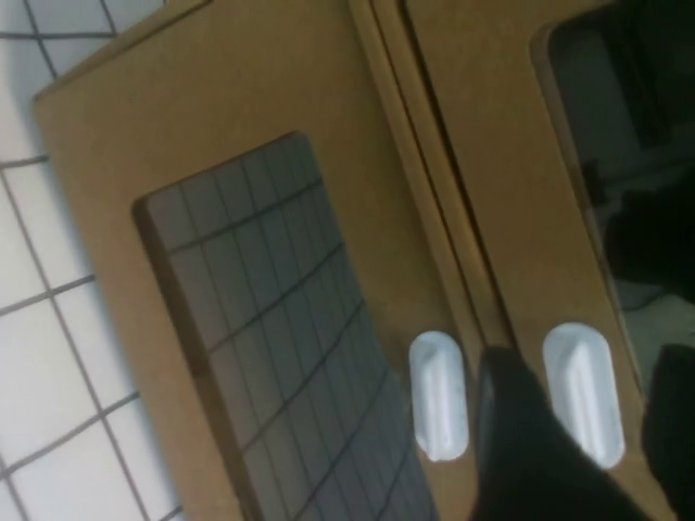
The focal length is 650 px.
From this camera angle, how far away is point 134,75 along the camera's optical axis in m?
0.219

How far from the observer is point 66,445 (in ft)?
0.777

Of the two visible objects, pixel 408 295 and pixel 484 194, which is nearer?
pixel 484 194

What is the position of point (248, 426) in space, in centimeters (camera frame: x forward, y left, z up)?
(24.5, 3.4, -5.9)

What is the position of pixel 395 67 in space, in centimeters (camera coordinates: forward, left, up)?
(17.6, -1.5, 5.3)

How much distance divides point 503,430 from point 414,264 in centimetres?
11.4

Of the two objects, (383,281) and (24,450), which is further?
(24,450)

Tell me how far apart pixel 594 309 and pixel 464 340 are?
0.037 meters

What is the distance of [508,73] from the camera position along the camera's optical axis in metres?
0.165

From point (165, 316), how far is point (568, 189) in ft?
0.484

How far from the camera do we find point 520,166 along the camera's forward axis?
171 mm

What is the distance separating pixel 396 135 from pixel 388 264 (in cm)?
3.9

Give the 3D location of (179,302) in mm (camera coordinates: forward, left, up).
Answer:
(241, 58, -13)

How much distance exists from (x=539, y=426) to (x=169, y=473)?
0.707ft

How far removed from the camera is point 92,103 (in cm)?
23.0

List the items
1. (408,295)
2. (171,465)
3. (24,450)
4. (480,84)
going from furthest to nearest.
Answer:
(171,465) → (24,450) → (408,295) → (480,84)

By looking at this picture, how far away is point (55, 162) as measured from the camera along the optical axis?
0.245m

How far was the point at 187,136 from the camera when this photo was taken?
8.51 inches

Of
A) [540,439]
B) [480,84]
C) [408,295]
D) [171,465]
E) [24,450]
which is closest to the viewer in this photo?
[540,439]

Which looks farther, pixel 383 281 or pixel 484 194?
pixel 383 281

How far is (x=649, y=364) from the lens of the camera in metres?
0.176

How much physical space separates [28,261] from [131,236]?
0.133ft

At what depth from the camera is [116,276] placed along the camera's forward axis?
0.809 ft
